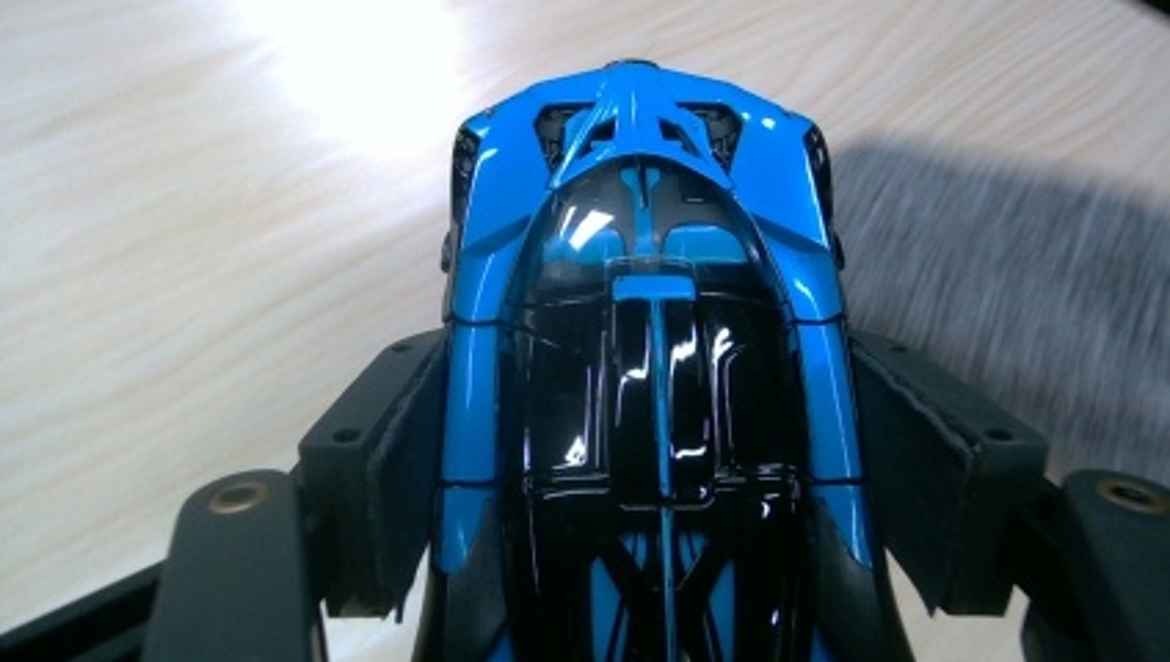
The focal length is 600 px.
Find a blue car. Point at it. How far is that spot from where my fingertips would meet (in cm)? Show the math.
Where the fingertips would meet: at (636, 370), depth ≈ 11.4 cm
Blue car: at (652, 530), depth ≈ 7.4 cm
Ahead = object depth - fingertip depth = 7.4 - 11.4 = -4.0 cm
Right of the fingertips ≈ -0.1 cm
Down from the fingertips ≈ 1.7 cm
Total distance = √(ahead² + right² + down²) = √((-4.0)² + (-0.1)² + 1.7²) = 4.3 cm
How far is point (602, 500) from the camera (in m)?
0.076
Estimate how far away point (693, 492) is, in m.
0.075
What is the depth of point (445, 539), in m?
0.077
